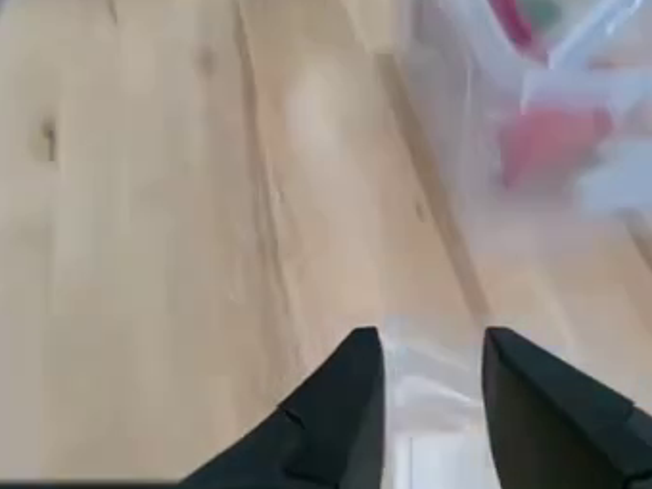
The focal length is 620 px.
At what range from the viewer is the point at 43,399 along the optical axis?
31.3 cm

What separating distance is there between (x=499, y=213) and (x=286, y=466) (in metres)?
0.34

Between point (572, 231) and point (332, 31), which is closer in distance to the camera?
point (572, 231)

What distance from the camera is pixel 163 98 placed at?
0.44 metres

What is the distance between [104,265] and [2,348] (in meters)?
0.07

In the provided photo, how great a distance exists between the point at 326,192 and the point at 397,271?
2.84 inches

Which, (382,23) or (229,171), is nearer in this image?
(229,171)

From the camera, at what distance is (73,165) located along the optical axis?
40.1 centimetres

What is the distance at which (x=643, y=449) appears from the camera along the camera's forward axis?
0.200ft

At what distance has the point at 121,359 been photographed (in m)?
0.33

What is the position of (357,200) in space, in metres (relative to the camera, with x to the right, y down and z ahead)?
(0.021, -0.027, 0.385)

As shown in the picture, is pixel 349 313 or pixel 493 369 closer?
pixel 493 369

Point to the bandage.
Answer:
[551, 135]

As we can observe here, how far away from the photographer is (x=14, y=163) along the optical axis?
40.2cm

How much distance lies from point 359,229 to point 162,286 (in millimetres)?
118

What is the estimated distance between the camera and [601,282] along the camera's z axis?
0.34 meters

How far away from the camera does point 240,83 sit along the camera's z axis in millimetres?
446

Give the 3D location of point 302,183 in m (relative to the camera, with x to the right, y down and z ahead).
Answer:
(-0.014, -0.039, 0.394)
